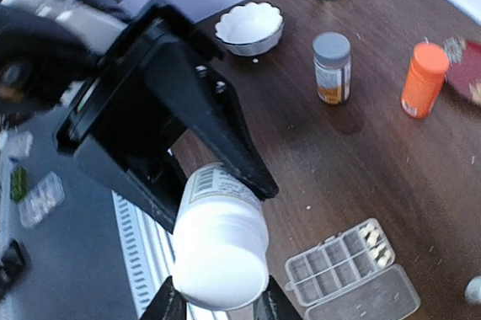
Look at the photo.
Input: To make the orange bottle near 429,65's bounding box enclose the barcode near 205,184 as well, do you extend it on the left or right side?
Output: Left.
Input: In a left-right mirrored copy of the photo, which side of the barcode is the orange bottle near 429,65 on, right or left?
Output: Left.
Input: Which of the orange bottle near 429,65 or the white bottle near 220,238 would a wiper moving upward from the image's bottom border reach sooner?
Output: The white bottle.
